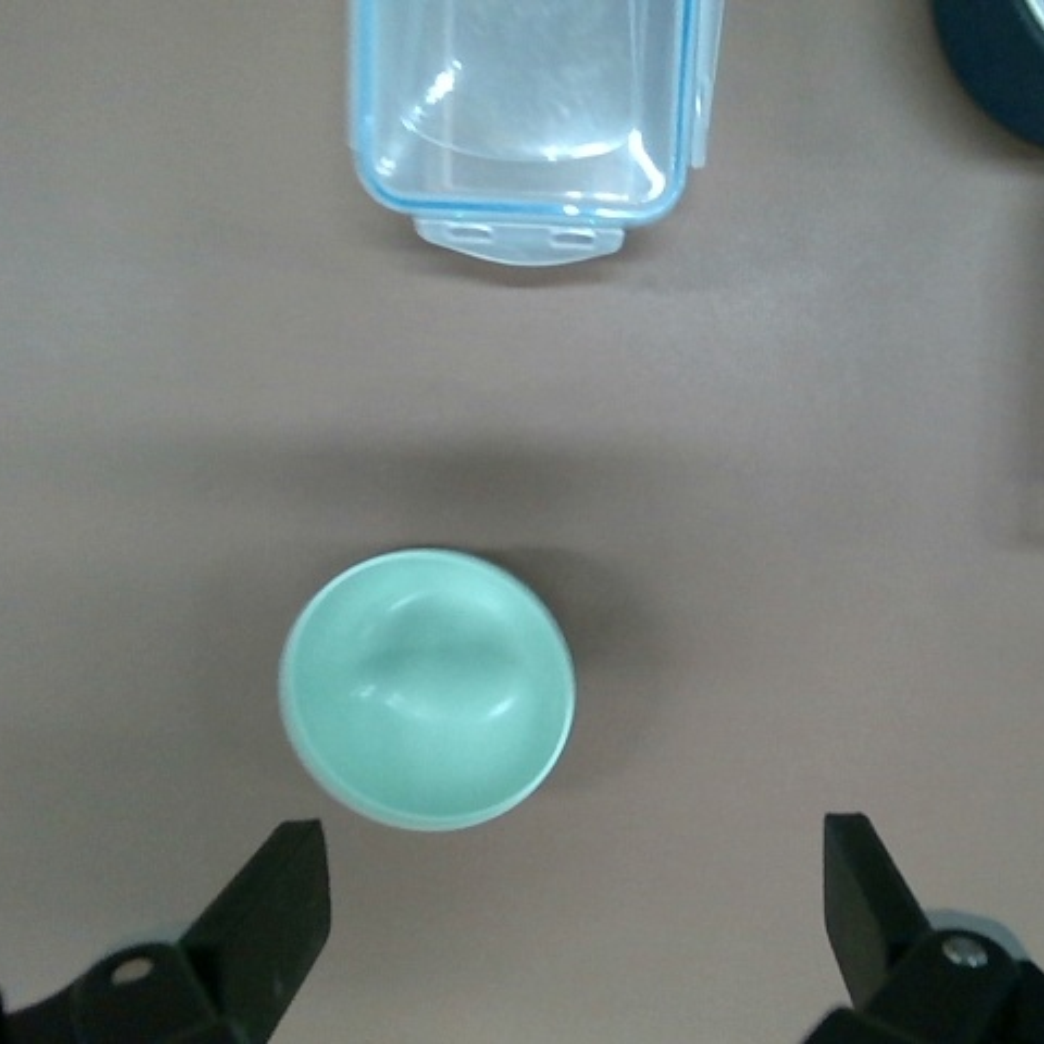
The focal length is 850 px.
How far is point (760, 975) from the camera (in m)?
0.461
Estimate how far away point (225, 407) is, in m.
0.410
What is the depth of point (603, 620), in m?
0.431
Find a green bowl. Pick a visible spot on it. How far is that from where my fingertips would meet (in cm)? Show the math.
Where the fingertips would meet: at (576, 831), depth ≈ 16.4 cm
Green bowl: at (425, 673), depth ≈ 42.7 cm
Forward = object depth − fingertip depth = 42.7 − 16.4 = 26.3 cm
Right of the fingertips ≈ -9.4 cm
Down from the fingertips ≈ 1.5 cm
Total distance = √(forward² + right² + down²) = √(26.3² + (-9.4)² + 1.5²) = 28.0 cm
